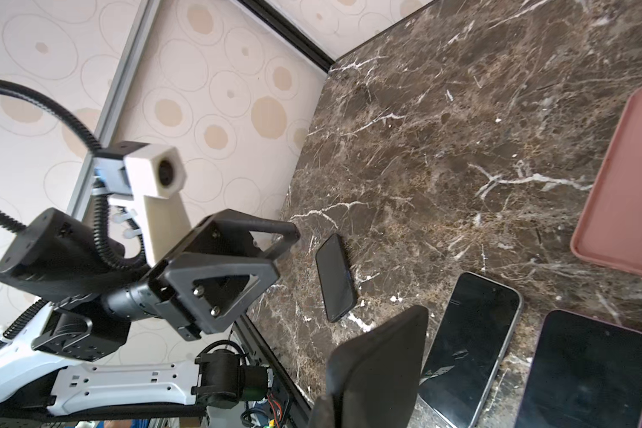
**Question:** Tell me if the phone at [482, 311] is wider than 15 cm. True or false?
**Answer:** False

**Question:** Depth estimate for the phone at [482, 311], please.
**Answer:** Around 11.8 in

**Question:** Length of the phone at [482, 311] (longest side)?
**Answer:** Around 5.7 in

